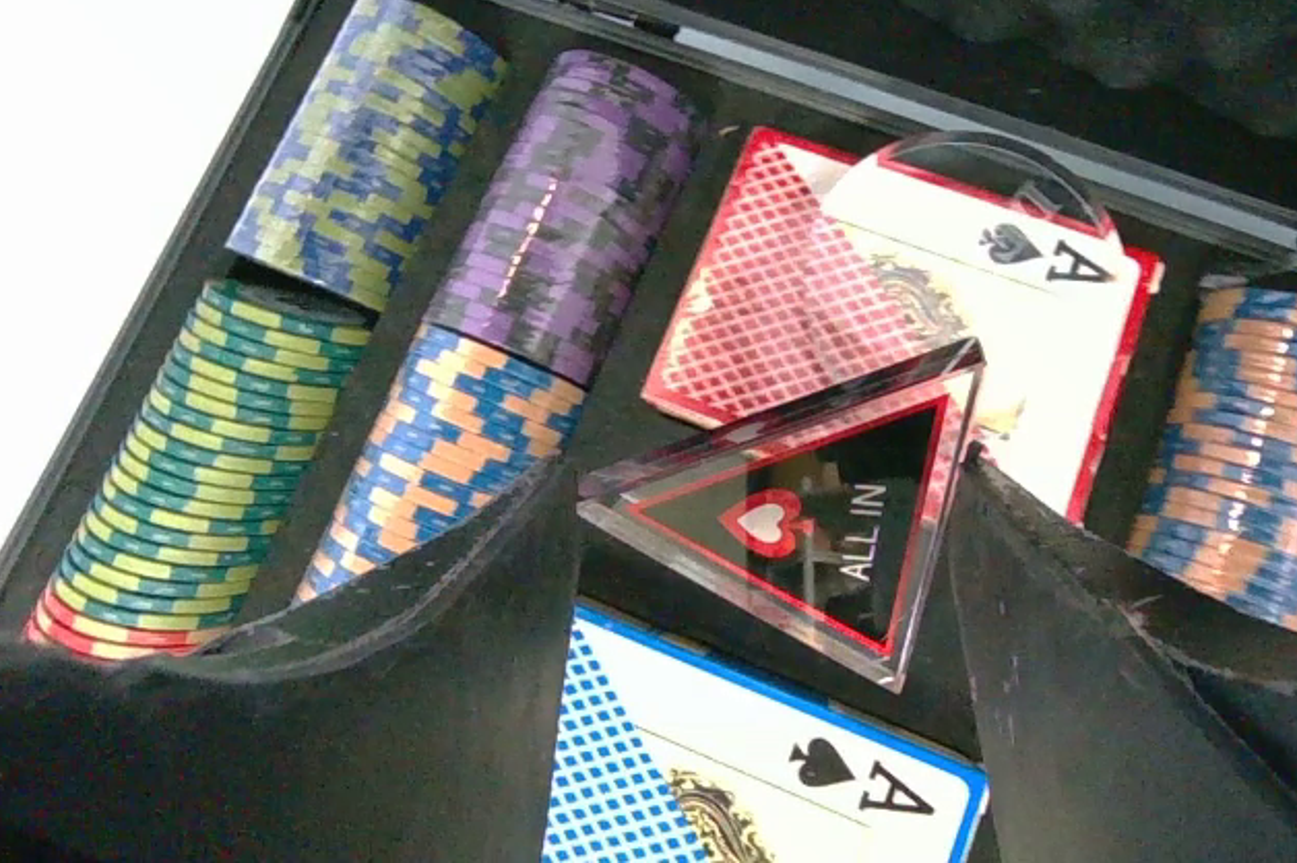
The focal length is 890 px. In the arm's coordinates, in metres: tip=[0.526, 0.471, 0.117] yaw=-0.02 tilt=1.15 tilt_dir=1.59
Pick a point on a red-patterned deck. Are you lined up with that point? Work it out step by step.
Red-patterned deck: pixel (754, 267)
Going straight down, the gripper lands at: (766, 473)
Error right in the image ≈ -0.005 m
Error up in the image ≈ 0.047 m
Image right, in the arm's axes = (cos(yaw), sin(yaw)) = (cos(-0.02), sin(-0.02)) = (1.000, -0.020)
Image up, in the arm's axes = (-sin(yaw), cos(yaw)) = (0.020, 1.000)
Move = error right × image right + error up × image up = -0.005 × (1.000, -0.020) + 0.047 × (0.020, 1.000) = (-0.004, 0.047) m
Target = tip + move = (0.526, 0.471) + (-0.004, 0.047) = (0.522, 0.518) m
Distance to move = √((-0.004)² + 0.047²) = 0.047 m
Lined up (within 0.02 m)? 0.047 ≥ 0.02, so no
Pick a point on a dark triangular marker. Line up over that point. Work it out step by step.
Dark triangular marker: pixel (825, 523)
Going straight down, the gripper lands at: (766, 473)
Error right in the image ≈ 0.010 m
Error up in the image ≈ -0.010 m
Image right, in the arm's axes = (cos(yaw), sin(yaw)) = (cos(-0.02), sin(-0.02)) = (1.000, -0.020)
Image up, in the arm's axes = (-sin(yaw), cos(yaw)) = (0.020, 1.000)
Move = error right × image right + error up × image up = 0.010 × (1.000, -0.020) + (-0.010) × (0.020, 1.000) = (0.010, -0.010) m
Target = tip + move = (0.526, 0.471) + (0.010, -0.010) = (0.536, 0.461) m
Distance to move = √(0.010² + (-0.010)²) = 0.014 m
Already lined up (within 0.02 m)? 0.014 < 0.02, so yes
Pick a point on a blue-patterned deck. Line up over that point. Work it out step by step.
Blue-patterned deck: pixel (713, 781)
Going straight down, the gripper lands at: (766, 473)
Error right in the image ≈ -0.012 m
Error up in the image ≈ -0.053 m
Image right, in the arm's axes = (cos(yaw), sin(yaw)) = (cos(-0.02), sin(-0.02)) = (1.000, -0.020)
Image up, in the arm's axes = (-sin(yaw), cos(yaw)) = (0.020, 1.000)
Move = error right × image right + error up × image up = -0.012 × (1.000, -0.020) + (-0.053) × (0.020, 1.000) = (-0.013, -0.053) m
Target = tip + move = (0.526, 0.471) + (-0.013, -0.053) = (0.513, 0.418) m
Distance to move = √((-0.013)² + (-0.053)²) = 0.055 m
Already lined up (within 0.02 m)? 0.055 ≥ 0.02, so no
